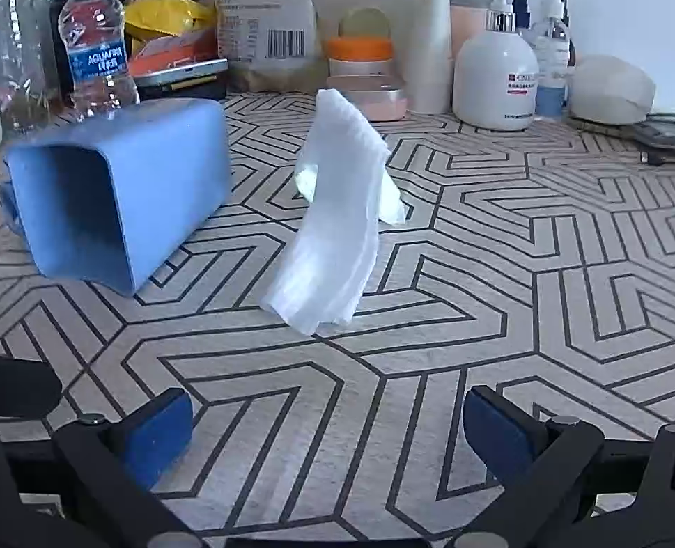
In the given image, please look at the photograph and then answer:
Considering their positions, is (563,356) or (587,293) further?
(587,293)

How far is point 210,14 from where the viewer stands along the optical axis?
21.26 inches

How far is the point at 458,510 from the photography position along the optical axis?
138 mm

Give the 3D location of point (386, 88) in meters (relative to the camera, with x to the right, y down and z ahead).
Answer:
(0.043, -0.162, 0.434)

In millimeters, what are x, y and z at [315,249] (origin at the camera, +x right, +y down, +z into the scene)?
(-9, -10, 221)

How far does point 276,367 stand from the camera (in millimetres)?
189

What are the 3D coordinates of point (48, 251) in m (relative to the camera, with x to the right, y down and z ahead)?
(-0.150, -0.012, 0.242)

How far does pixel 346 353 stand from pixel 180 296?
0.273ft

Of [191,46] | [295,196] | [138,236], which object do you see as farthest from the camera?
[191,46]

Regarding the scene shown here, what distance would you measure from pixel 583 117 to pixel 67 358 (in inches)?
17.99

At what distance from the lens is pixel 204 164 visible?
26.4 centimetres

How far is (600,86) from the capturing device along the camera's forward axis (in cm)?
41.0

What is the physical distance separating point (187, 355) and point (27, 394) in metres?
0.07

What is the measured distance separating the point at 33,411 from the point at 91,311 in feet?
0.26

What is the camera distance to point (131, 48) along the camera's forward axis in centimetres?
48.1

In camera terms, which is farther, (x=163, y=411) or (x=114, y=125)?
(x=114, y=125)

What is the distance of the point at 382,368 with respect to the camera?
0.619 feet

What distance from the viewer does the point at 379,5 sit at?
55.3 cm

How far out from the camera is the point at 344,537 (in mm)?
131

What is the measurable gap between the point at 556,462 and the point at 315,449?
3.72 inches

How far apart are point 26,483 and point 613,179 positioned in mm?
388

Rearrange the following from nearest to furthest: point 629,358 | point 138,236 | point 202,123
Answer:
point 629,358 → point 138,236 → point 202,123

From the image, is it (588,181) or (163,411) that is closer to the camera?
(163,411)
